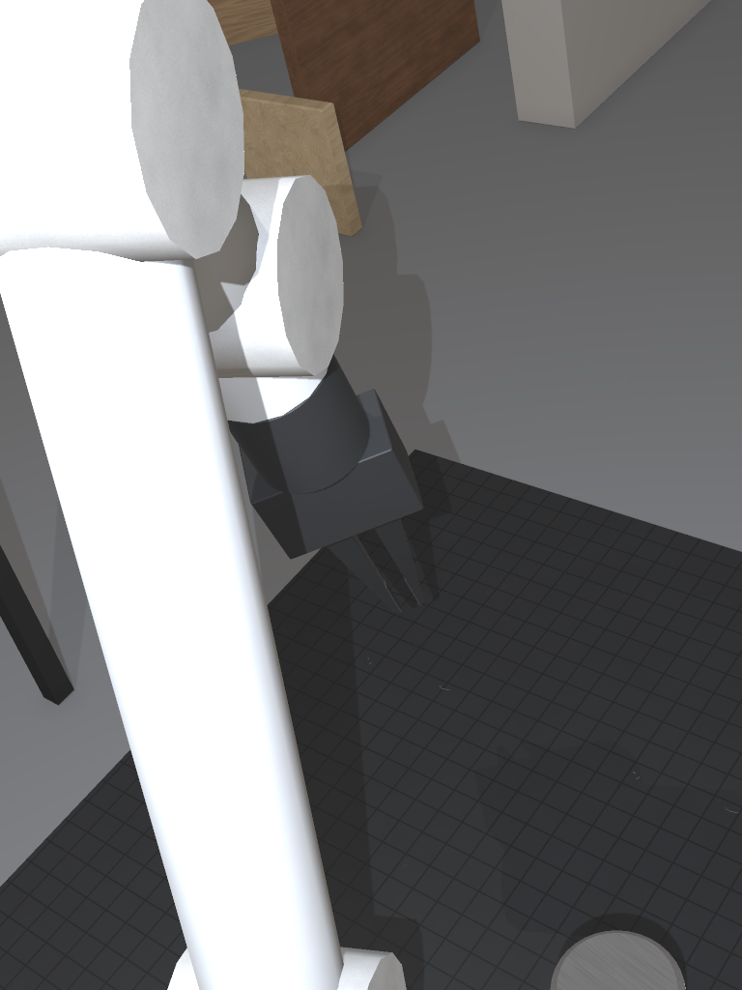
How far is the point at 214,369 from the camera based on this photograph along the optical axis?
1.821 ft

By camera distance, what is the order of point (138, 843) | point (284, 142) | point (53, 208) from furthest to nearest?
point (284, 142)
point (138, 843)
point (53, 208)

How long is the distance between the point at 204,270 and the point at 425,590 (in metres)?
0.637

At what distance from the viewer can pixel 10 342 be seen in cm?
294.0

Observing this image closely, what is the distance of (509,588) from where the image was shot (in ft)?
3.850

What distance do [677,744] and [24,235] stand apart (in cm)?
69.0

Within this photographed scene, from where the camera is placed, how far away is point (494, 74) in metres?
3.429

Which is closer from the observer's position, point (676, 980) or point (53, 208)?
point (53, 208)

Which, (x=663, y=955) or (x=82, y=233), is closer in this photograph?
(x=82, y=233)

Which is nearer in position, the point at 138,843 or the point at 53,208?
the point at 53,208

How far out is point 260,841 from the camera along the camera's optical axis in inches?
24.77

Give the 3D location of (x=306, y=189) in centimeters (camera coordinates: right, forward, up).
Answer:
(-3.1, 67.3, 14.6)

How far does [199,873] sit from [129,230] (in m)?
0.305

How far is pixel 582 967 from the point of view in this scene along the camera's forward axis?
787 mm

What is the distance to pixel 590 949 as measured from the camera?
0.794 m

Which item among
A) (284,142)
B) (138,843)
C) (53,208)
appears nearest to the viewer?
(53,208)

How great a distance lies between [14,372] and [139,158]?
248.5 cm

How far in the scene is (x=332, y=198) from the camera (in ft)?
9.643

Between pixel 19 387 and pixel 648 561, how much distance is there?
1905 millimetres

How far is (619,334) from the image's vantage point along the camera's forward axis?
2.537m

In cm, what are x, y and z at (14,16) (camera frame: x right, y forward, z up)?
(-11.9, 47.0, 16.0)

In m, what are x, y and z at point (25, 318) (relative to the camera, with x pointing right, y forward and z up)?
(-0.126, 0.512, 0.064)

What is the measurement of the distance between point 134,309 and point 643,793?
62.7 cm
